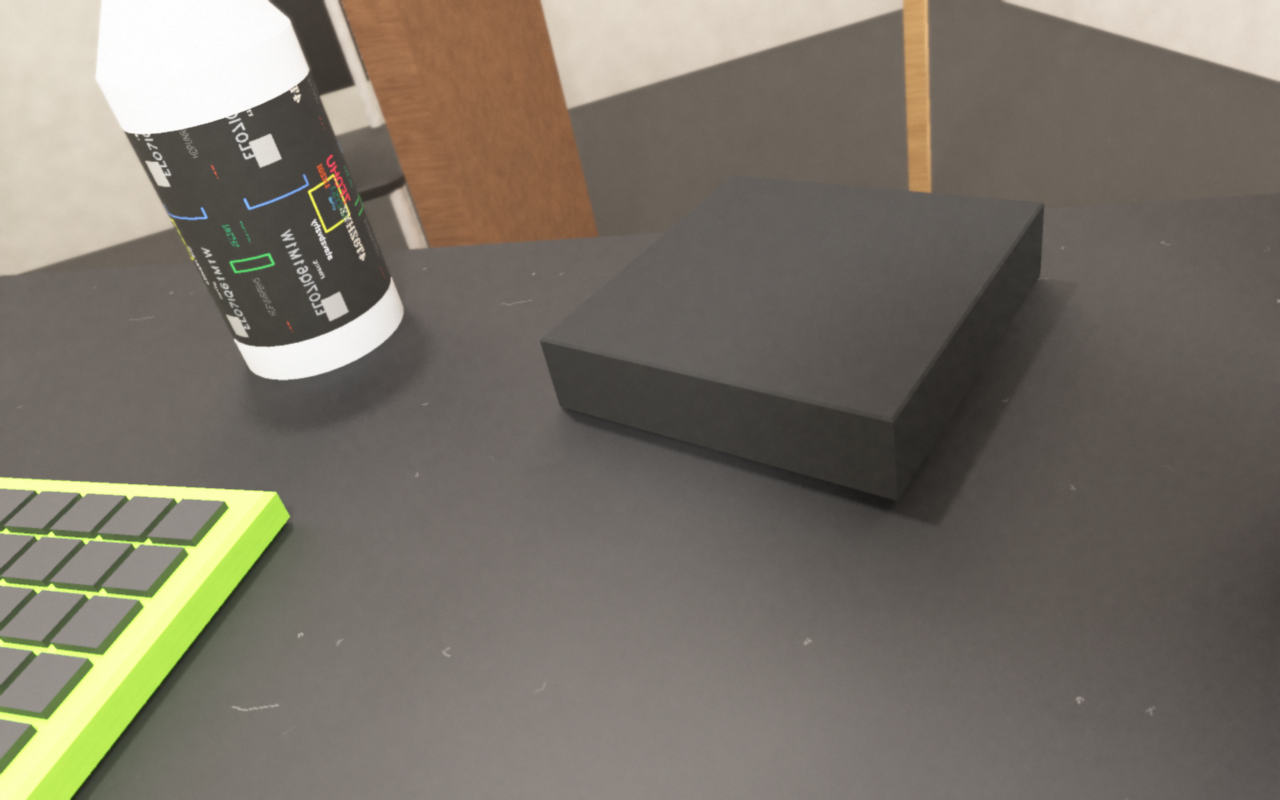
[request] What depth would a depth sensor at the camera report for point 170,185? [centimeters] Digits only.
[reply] 32.1
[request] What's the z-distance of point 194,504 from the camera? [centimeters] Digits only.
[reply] 28.1
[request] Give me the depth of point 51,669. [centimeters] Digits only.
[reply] 23.6
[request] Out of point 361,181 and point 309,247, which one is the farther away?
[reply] point 361,181
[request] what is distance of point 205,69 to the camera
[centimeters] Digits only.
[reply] 29.9
